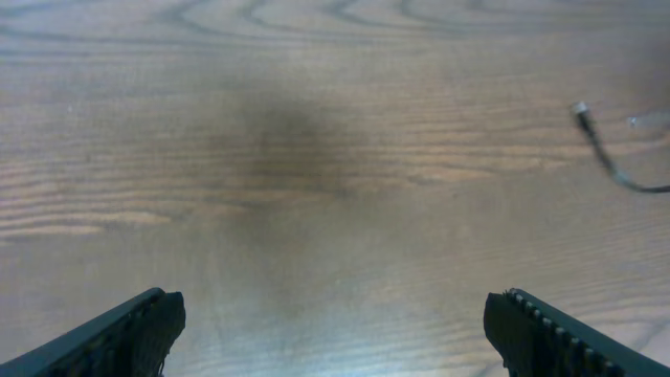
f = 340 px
What's the depth to the point at column 170, row 122? Answer: 357mm.
Estimate the distance between the camera and the point at column 75, row 244. Answer: 307mm.
What is the depth value of the point at column 653, row 163? Answer: 411mm.
Looking at this photo, what's the depth of the point at column 595, row 274? Answer: 355mm.
Where along the depth axis is the point at column 647, row 104, counting from the camera? Answer: 441mm.
